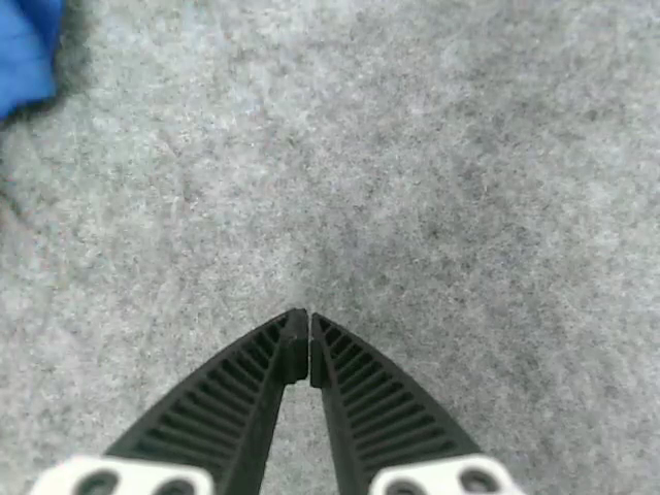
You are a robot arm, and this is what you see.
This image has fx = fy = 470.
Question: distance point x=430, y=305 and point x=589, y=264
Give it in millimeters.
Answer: approx 65 millimeters

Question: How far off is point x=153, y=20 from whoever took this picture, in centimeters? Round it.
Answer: The camera is 22 centimeters from point x=153, y=20.

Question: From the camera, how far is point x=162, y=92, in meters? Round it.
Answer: Its depth is about 0.21 meters.

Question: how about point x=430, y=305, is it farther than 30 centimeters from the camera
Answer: No.

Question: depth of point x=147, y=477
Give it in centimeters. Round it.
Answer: Its depth is about 7 centimeters.

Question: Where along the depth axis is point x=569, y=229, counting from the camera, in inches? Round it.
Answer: I'd say 7 inches.

